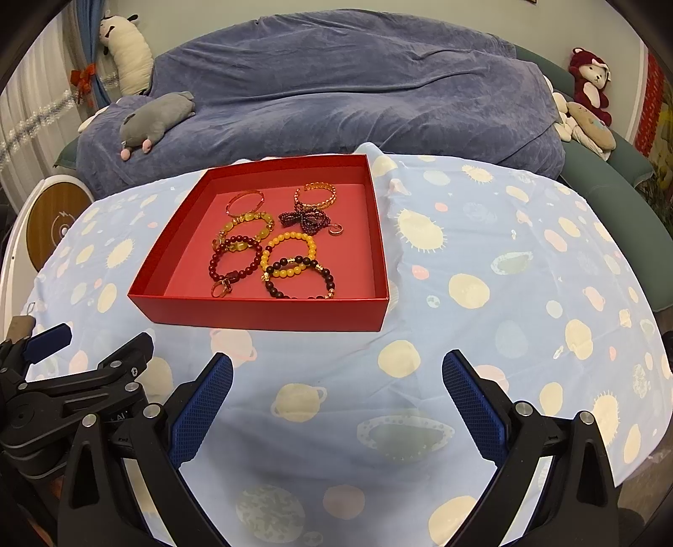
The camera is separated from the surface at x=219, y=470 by 0.148 m.
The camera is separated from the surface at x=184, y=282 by 0.262 m.
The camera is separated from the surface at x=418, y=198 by 0.344 m.
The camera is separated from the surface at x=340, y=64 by 0.882 m.
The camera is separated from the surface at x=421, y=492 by 0.135 m.
